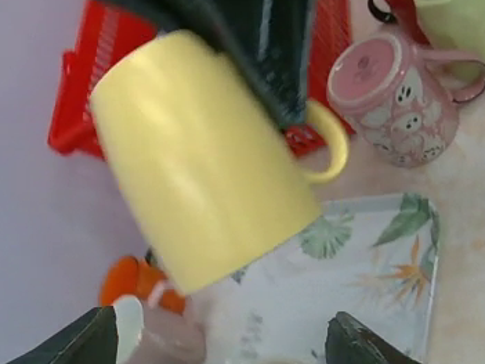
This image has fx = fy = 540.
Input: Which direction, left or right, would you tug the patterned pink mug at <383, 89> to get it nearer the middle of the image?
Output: Left
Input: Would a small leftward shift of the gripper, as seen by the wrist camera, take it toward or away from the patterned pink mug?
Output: Away from
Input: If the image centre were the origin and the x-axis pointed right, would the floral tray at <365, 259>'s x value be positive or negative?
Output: Positive
